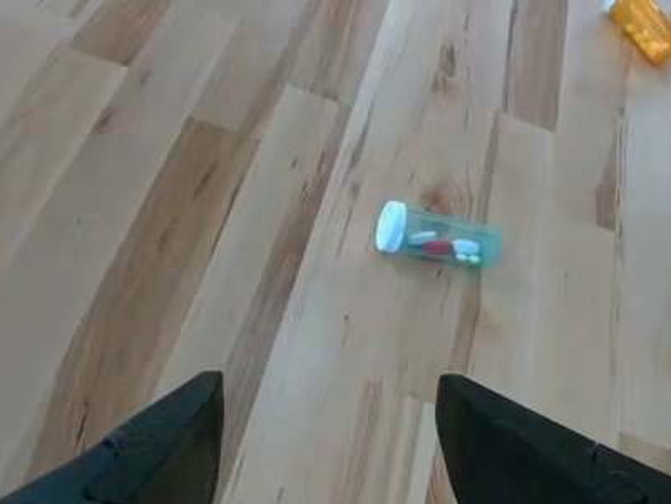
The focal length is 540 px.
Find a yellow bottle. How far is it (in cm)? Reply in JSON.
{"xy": [661, 42], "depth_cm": 39.5}
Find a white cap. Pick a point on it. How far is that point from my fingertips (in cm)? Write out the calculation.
Where the fingertips would meet: pixel (341, 401), depth ≈ 11.0 cm
White cap: pixel (394, 215), depth ≈ 28.1 cm
Forward = object depth - fingertip depth = 28.1 - 11.0 = 17.1 cm
Right of the fingertips ≈ 4.3 cm
Down from the fingertips ≈ -6.6 cm
Straight-line distance = √(forward² + right² + down²) = √(17.1² + 4.3² + (-6.6)²) = 18.8 cm
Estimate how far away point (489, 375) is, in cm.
27.5
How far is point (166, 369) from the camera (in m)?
0.249
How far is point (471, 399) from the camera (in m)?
0.093
